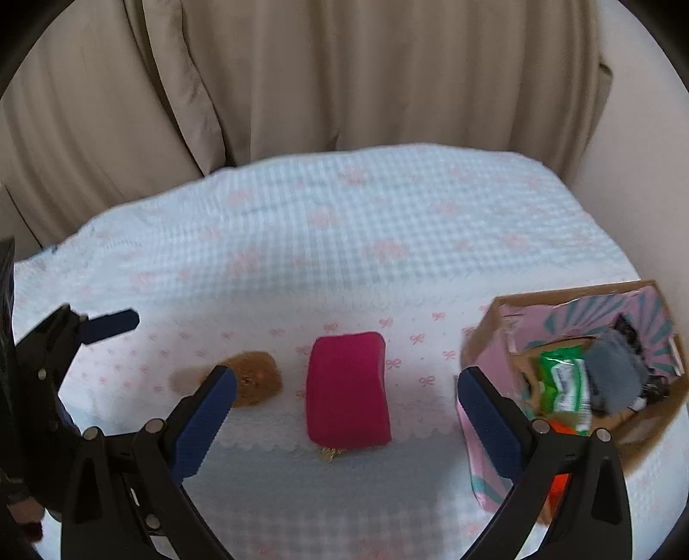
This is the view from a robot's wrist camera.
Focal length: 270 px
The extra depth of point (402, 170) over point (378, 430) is 9.7 in.
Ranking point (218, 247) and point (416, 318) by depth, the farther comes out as point (218, 247).
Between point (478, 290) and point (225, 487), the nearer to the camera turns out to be point (225, 487).
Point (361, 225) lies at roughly 14.8 in from the camera.
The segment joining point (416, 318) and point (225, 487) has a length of 10.4 in.
